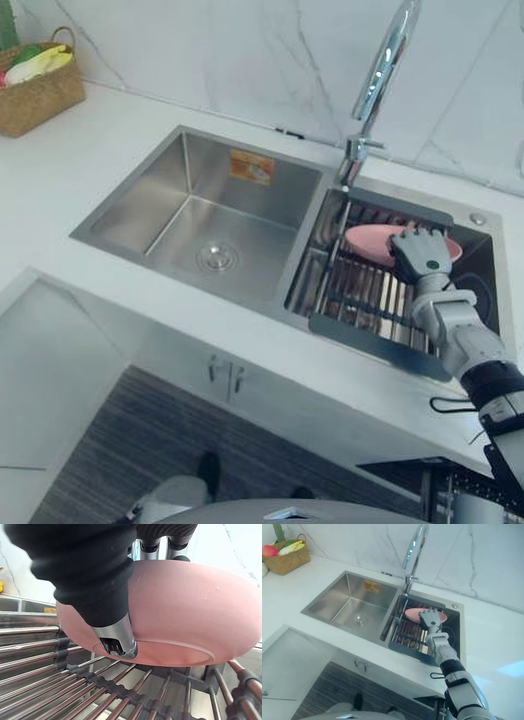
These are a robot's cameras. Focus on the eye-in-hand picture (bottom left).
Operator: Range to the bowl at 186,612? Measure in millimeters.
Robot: The camera is 71 millimeters from the bowl at 186,612.
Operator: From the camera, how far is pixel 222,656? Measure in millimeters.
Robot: About 105 millimeters from the camera.
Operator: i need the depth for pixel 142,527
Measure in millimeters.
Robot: The depth is 73 millimeters.
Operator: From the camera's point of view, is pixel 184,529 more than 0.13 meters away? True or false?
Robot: False.
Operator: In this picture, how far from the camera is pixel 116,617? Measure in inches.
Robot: Maybe 2.5 inches.
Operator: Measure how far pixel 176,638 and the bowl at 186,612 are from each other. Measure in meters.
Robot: About 0.017 meters.
